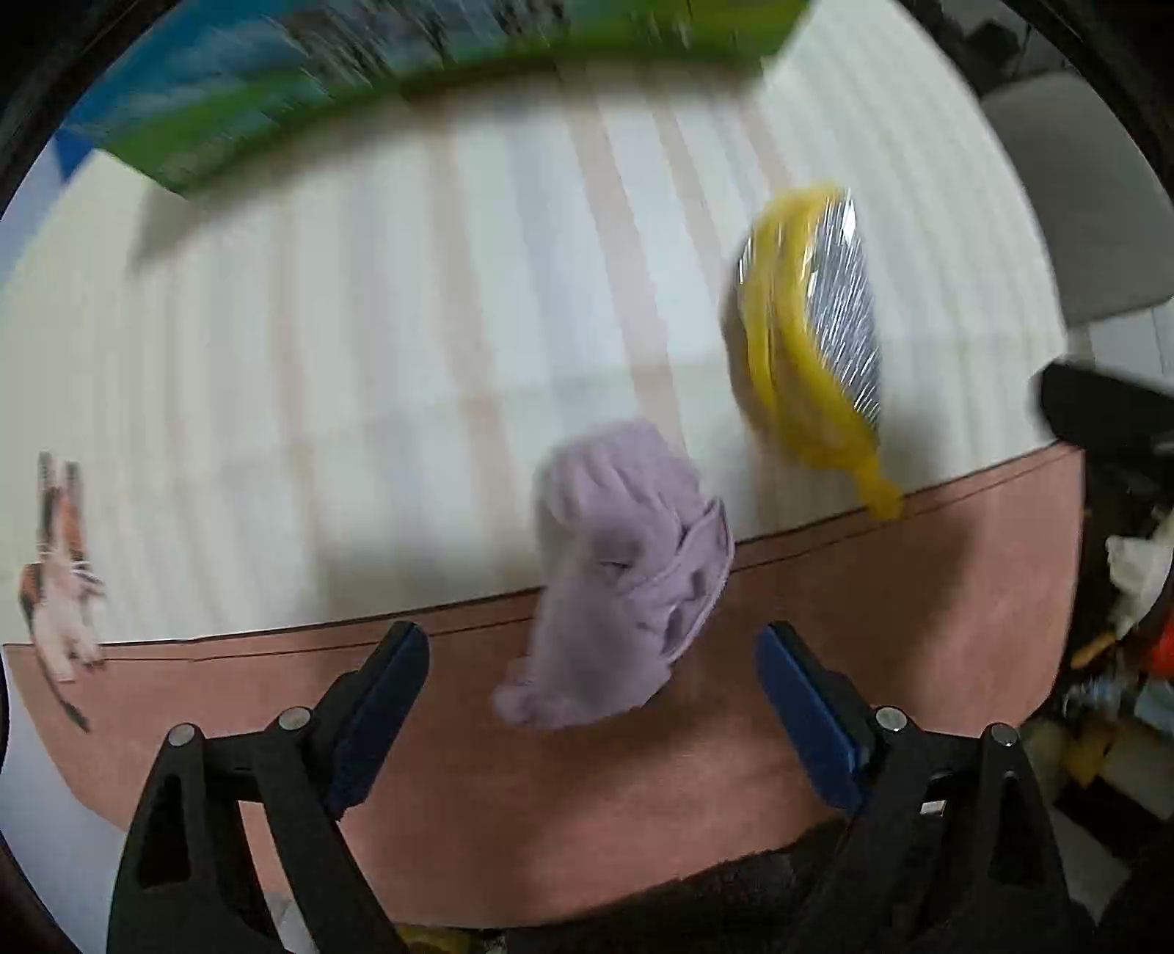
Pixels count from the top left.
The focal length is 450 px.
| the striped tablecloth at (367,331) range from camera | 13.6 centimeters |
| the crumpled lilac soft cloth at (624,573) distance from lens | 12.0 centimeters |
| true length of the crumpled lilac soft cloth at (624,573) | 9.3 centimeters |
